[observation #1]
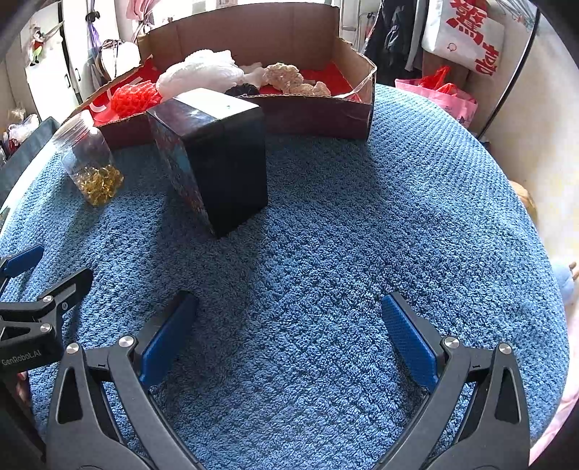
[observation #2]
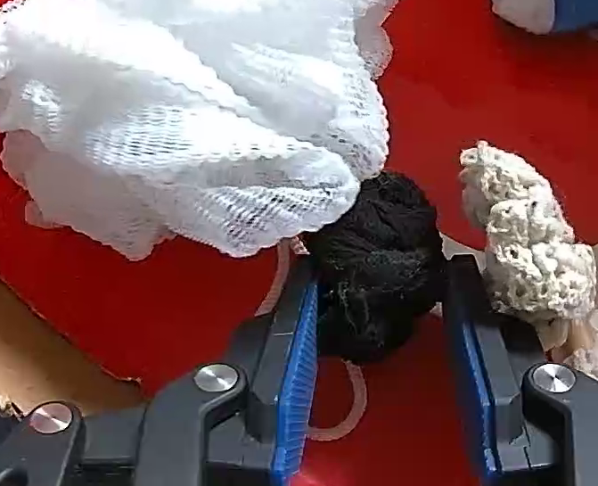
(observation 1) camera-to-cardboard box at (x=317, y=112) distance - 0.158 m
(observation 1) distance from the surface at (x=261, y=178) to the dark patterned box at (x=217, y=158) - 0.033 m
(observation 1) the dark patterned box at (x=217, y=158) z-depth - 0.092 m
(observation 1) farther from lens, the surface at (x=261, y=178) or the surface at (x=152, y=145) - The surface at (x=152, y=145)
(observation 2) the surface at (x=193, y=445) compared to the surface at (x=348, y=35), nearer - The surface at (x=193, y=445)
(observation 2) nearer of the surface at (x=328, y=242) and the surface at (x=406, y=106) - The surface at (x=328, y=242)
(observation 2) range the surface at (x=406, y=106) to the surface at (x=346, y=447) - 0.097 m
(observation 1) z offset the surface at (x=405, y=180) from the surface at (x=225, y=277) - 0.046 m
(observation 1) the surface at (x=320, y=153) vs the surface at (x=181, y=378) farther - The surface at (x=320, y=153)
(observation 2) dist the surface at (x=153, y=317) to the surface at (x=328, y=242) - 0.053 m
